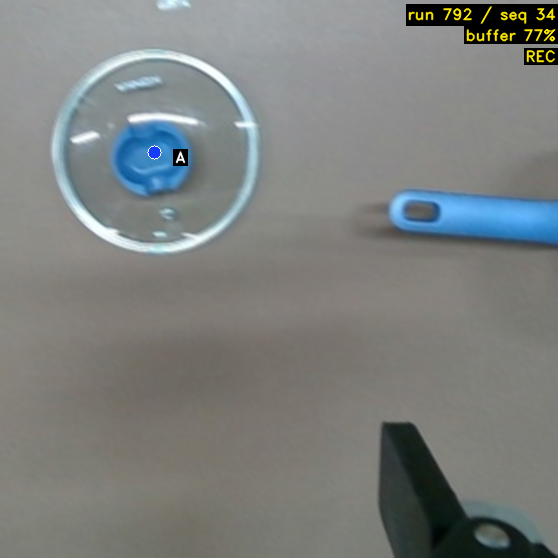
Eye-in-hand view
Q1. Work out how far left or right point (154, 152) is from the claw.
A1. left 5.0 cm

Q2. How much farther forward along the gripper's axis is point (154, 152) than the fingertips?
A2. 38.7 cm

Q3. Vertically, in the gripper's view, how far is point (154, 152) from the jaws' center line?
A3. up 5.2 cm

